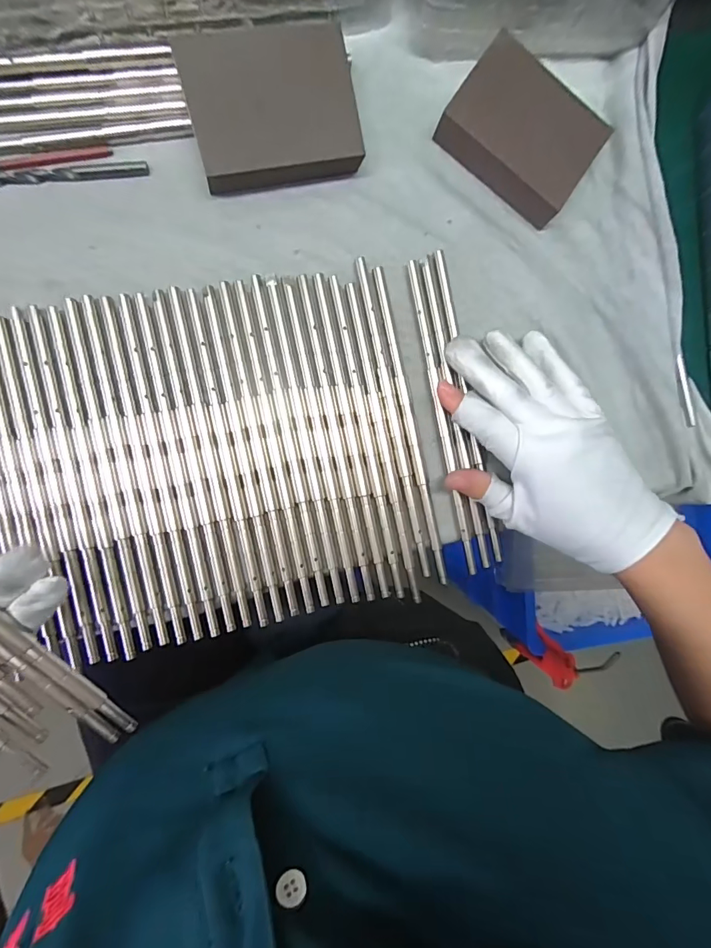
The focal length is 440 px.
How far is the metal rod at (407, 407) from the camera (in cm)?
29.4
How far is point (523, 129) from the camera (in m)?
0.28
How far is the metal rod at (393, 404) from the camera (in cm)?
29.2
